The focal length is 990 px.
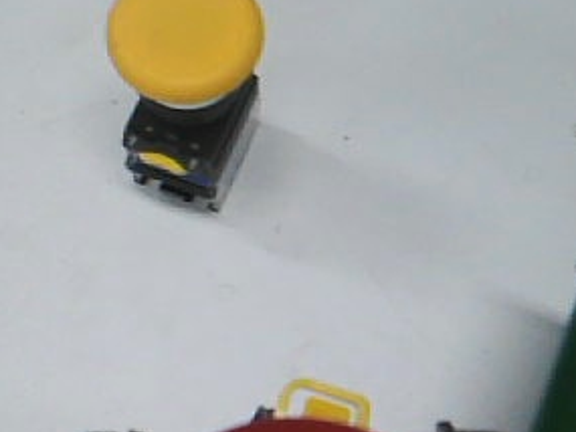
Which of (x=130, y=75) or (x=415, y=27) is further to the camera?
(x=415, y=27)

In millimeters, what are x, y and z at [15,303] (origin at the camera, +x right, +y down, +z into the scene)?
(-81, 26, 294)

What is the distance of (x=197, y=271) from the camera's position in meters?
0.300

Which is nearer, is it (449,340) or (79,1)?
(449,340)

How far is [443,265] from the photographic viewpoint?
30.4 cm

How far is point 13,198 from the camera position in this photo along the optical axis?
1.004ft

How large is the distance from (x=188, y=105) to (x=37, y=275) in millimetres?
86

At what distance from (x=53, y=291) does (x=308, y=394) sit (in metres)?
0.082

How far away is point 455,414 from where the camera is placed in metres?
0.287

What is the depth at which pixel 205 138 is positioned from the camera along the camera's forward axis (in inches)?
10.77

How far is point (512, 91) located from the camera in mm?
327

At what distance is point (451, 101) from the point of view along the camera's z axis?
32.5 cm

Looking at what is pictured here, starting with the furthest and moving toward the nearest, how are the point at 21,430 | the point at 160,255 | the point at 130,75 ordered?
the point at 160,255
the point at 21,430
the point at 130,75

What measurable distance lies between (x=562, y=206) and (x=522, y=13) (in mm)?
70

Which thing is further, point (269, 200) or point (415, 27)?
point (415, 27)

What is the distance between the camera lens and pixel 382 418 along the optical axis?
11.26 inches

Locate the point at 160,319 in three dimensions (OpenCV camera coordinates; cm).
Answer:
(-3.8, 3.1, 29.4)

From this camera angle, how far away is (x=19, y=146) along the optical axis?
31.3 cm

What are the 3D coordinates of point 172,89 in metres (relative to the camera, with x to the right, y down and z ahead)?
(-0.028, -0.030, 0.239)

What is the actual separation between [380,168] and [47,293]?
11.0cm

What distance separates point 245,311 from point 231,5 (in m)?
0.095

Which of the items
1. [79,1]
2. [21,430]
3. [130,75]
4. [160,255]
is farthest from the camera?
[79,1]

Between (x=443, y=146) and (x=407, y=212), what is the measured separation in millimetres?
26
